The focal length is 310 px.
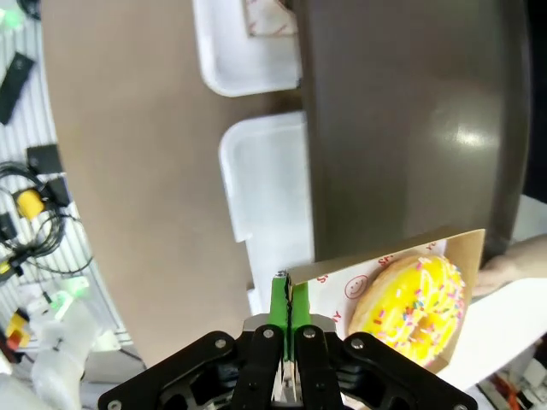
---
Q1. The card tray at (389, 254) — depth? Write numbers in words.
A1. seventeen centimetres

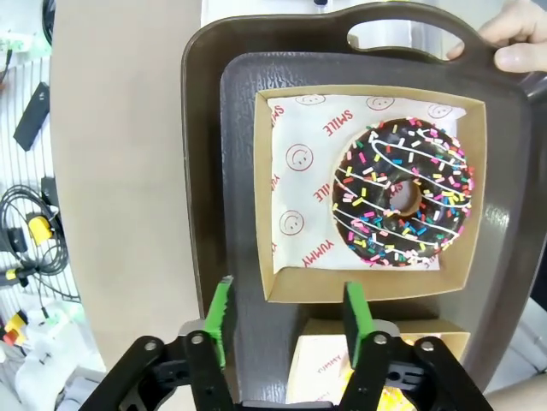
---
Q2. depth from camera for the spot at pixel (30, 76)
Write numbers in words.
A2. forty-eight centimetres

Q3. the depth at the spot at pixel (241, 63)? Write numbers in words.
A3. nineteen centimetres

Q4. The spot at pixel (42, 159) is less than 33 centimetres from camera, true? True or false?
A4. false

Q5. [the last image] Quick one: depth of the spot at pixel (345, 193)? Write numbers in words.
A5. eighteen centimetres

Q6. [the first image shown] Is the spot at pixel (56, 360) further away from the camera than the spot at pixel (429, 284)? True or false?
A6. true

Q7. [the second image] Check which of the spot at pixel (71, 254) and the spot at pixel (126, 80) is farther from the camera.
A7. the spot at pixel (71, 254)

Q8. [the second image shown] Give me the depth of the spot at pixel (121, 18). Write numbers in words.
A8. thirty-five centimetres

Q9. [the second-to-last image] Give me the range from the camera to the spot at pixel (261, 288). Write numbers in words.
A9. fifty-three centimetres

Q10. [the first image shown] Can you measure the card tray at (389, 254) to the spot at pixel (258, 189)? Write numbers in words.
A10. thirty-two centimetres

